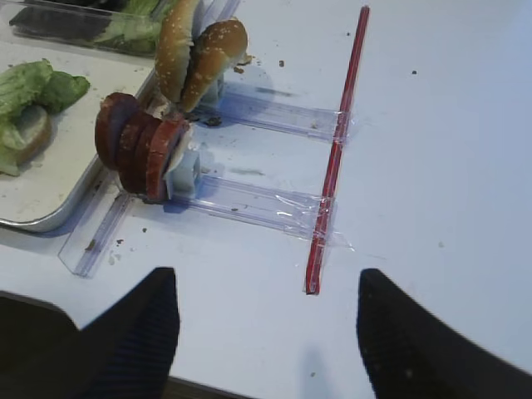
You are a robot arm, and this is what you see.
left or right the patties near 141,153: Left
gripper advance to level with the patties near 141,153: 19.0 centimetres
